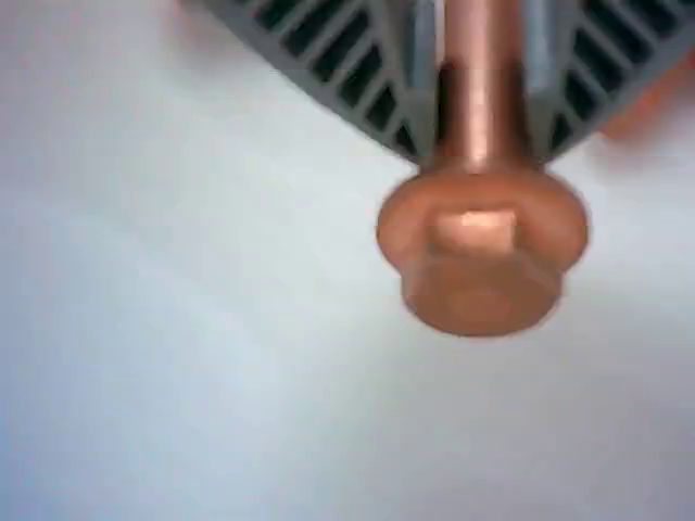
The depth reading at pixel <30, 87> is 11.7 cm.
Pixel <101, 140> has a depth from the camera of 12.3 cm.
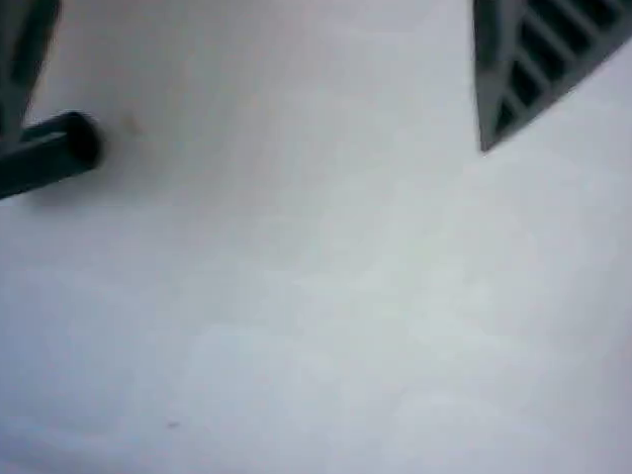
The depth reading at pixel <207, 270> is 22.5 cm.
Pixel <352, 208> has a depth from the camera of 23.5 cm.
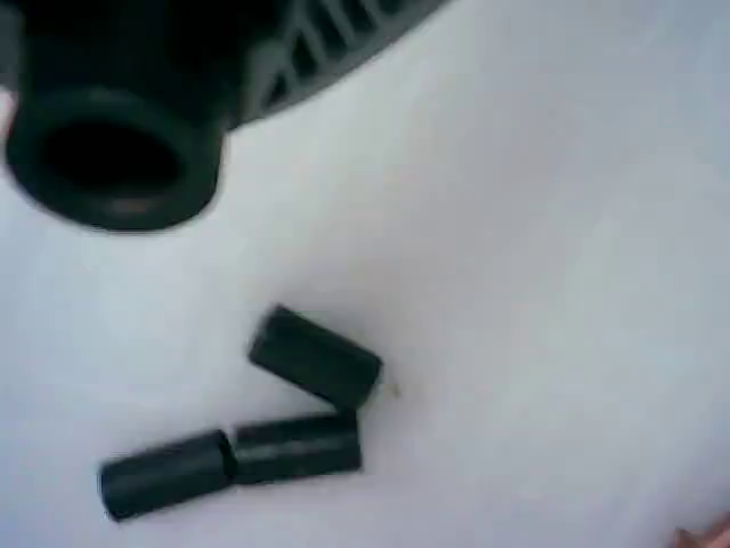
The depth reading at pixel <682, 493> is 26.3 cm.
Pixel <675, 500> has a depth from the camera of 26.2 cm.
